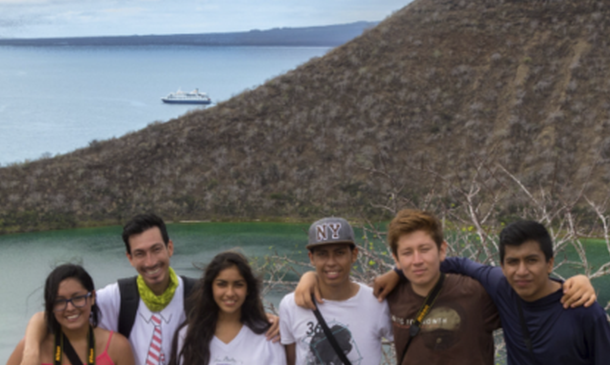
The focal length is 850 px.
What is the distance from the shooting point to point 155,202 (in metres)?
38.0

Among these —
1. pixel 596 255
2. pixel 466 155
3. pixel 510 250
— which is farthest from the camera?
pixel 466 155

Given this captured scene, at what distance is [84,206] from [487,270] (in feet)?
116

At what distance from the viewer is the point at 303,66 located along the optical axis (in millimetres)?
44131

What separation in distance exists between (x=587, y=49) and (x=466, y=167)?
333 inches

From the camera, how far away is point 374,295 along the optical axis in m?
3.62

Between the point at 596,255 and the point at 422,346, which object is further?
the point at 596,255

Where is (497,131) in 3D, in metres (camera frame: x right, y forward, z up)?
(8.55, 38.57, 2.19)

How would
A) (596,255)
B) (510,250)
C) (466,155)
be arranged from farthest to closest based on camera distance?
1. (466,155)
2. (596,255)
3. (510,250)

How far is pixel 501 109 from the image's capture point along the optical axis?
39.6m

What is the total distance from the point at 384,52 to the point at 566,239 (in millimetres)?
36423

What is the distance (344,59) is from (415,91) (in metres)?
4.45

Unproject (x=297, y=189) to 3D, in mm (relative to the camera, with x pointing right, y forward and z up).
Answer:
(-325, 37630, -333)

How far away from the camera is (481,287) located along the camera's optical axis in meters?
3.49

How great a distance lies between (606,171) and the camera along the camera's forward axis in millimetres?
34745

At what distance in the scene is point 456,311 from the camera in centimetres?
341

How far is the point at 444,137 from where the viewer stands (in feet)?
129

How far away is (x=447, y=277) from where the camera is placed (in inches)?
138

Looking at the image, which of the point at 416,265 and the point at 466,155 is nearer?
the point at 416,265

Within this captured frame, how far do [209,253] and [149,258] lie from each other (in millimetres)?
25960

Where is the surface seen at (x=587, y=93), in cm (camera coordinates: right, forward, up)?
(1249, 3869, 386)

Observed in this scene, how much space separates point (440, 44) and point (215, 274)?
1609 inches

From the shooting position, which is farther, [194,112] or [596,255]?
[194,112]
